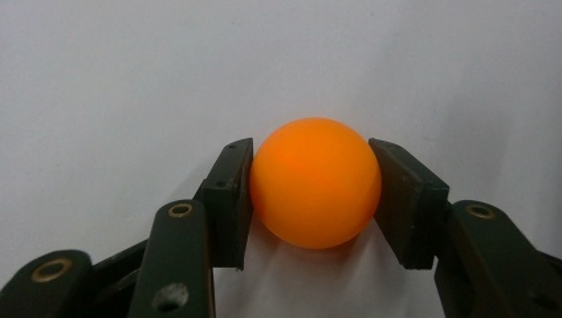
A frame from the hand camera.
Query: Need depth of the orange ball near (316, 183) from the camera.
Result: approximately 6.5 cm
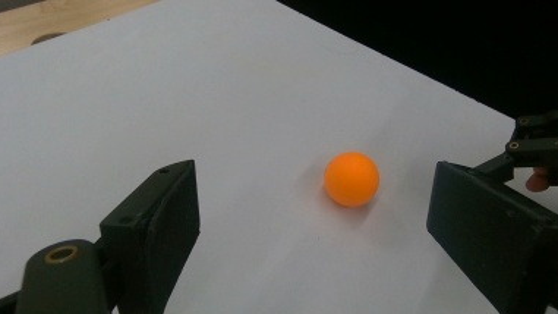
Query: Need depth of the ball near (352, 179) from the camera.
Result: approximately 21.9 cm
